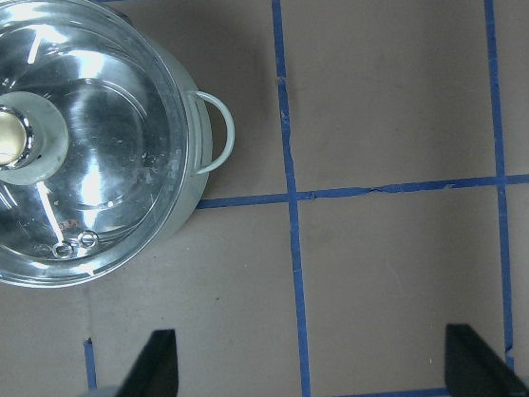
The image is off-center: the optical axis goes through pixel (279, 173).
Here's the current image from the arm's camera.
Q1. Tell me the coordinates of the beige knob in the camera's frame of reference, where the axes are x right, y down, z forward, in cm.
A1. (-19.1, -2.4, 29.9)

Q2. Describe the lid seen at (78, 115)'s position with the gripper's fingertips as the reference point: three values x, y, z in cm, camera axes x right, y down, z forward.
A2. (-20.6, -11.7, 26.7)

